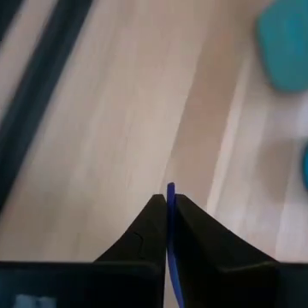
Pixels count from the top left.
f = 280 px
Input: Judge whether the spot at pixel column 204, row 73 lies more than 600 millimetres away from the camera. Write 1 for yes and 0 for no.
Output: 0
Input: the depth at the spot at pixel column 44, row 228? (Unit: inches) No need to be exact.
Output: 7 inches
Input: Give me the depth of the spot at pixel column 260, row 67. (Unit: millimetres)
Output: 282 millimetres
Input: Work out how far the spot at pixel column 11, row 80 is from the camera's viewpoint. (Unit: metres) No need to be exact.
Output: 0.16 metres
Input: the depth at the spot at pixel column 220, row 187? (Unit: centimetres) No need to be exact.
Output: 24 centimetres
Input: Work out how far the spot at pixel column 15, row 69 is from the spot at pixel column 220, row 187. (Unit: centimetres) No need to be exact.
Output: 18 centimetres
